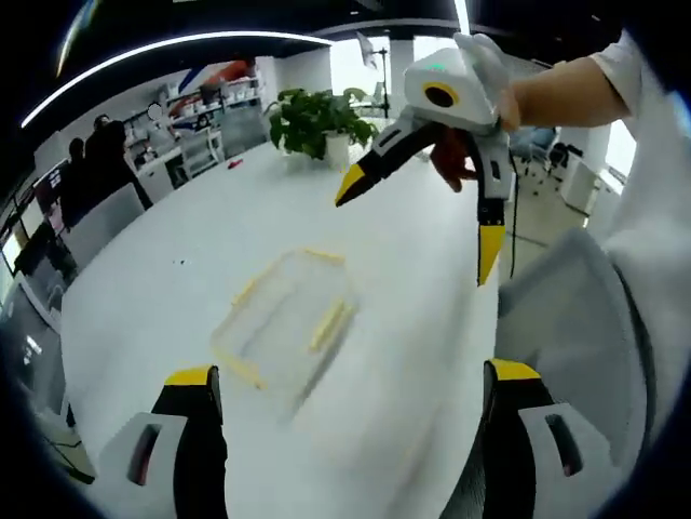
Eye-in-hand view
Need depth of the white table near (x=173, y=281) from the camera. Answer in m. The z-distance from the camera to the white table near (x=173, y=281) is 0.370 meters.
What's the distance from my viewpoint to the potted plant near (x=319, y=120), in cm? The camera is separated from the potted plant near (x=319, y=120) by 59.9 centimeters.
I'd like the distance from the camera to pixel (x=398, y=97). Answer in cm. Along the camera's viewing axis, pixel (x=398, y=97) is 429.9 centimeters out.
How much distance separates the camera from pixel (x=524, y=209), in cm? The camera sees pixel (x=524, y=209) at a depth of 200.4 centimeters.
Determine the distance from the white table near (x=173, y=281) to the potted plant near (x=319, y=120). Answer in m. The white table near (x=173, y=281) and the potted plant near (x=319, y=120) sit about 0.587 meters from each other.
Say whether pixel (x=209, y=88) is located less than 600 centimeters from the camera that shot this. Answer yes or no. yes
